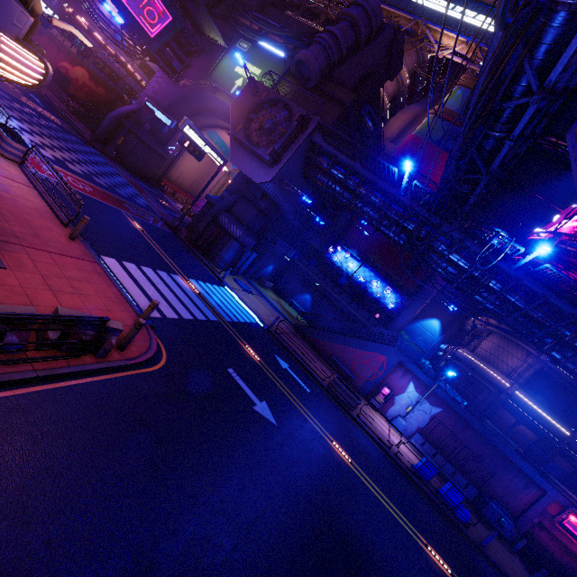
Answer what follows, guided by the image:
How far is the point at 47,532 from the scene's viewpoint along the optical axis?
13.9 feet

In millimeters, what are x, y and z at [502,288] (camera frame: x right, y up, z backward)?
(12130, -26, -16344)

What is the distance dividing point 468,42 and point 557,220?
81.8 ft

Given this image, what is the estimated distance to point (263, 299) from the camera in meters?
26.6

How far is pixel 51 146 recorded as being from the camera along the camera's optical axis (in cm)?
1973

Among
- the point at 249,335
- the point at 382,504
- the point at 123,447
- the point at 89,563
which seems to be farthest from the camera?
the point at 249,335

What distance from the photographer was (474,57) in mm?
37312

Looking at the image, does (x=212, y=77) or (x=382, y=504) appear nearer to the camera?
(x=382, y=504)

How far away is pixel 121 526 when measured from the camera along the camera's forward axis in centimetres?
493

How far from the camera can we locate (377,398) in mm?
22578

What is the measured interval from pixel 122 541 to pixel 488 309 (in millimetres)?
20035

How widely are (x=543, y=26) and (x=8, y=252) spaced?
15.8 m

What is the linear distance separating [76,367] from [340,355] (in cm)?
2055

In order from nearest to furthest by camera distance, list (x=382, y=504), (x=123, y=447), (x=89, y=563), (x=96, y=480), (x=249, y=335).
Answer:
(x=89, y=563), (x=96, y=480), (x=123, y=447), (x=382, y=504), (x=249, y=335)

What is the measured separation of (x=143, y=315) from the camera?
9398 mm

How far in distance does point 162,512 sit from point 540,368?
31478 millimetres

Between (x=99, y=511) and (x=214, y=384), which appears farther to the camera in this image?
(x=214, y=384)

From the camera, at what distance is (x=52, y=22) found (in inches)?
394

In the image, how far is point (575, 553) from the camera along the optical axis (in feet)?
61.7

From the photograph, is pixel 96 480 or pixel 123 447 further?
pixel 123 447

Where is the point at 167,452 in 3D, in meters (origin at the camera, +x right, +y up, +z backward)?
(-2.83, -3.82, -6.73)

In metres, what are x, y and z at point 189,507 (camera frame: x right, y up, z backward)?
(-2.07, -4.58, -6.05)

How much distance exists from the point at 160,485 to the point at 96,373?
3.09m
